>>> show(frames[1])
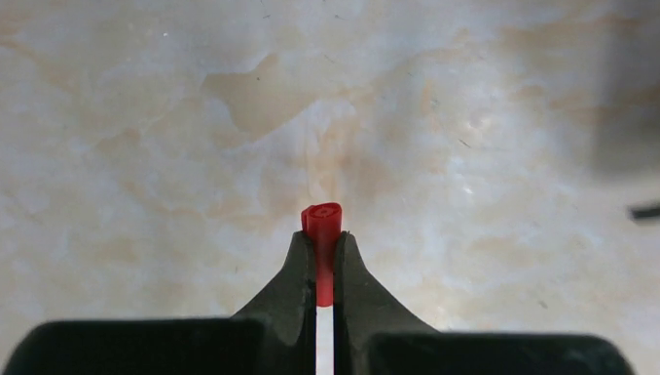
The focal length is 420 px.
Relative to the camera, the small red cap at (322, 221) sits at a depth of 14 cm.
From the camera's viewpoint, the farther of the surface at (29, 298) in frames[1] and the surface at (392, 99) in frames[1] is the surface at (29, 298) in frames[1].
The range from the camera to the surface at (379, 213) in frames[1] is 19 cm.
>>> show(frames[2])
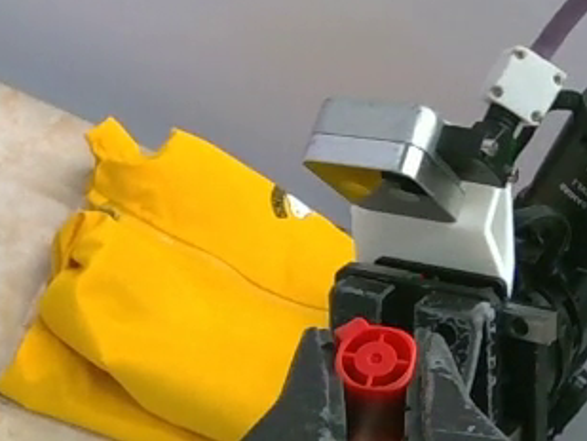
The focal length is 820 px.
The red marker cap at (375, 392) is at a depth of 12 cm.
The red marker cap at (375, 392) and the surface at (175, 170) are 53 cm apart.
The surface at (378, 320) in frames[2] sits 26 cm from the camera.
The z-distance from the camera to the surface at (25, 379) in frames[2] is 48 cm.
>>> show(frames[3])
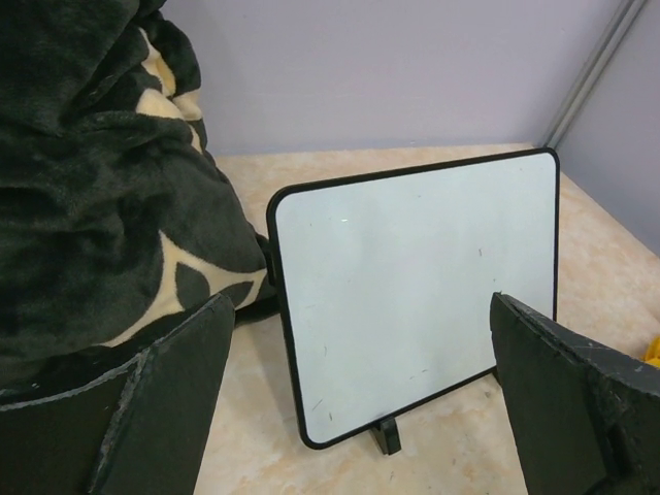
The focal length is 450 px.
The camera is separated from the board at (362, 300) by 35 cm.
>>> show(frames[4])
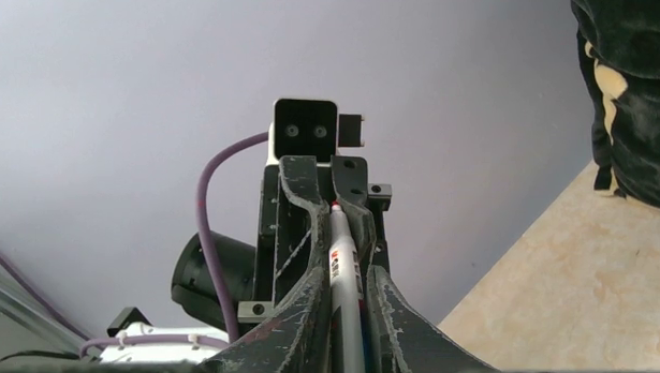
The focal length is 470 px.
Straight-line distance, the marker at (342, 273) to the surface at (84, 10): 65 cm.
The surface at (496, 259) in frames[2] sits 26 cm from the camera.
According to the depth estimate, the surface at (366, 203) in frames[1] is 18 cm from the camera.
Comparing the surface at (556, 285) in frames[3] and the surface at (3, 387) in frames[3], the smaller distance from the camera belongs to the surface at (3, 387) in frames[3].
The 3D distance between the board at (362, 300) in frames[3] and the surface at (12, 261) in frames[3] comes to 23 cm.
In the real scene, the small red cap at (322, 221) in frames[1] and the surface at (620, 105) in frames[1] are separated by 13 cm, point to point.
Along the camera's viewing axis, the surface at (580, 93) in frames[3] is 82 cm out.
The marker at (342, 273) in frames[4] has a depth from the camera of 14 cm.
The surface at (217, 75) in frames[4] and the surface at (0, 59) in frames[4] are 27 cm apart.
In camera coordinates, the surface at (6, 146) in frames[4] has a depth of 66 cm.
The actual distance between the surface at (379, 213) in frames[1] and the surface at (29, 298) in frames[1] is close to 17 cm.
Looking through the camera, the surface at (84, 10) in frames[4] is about 64 cm away.
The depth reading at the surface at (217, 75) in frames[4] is 67 cm.
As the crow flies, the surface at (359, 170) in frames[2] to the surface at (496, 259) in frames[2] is 5 cm.
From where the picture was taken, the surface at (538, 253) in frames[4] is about 67 cm away.
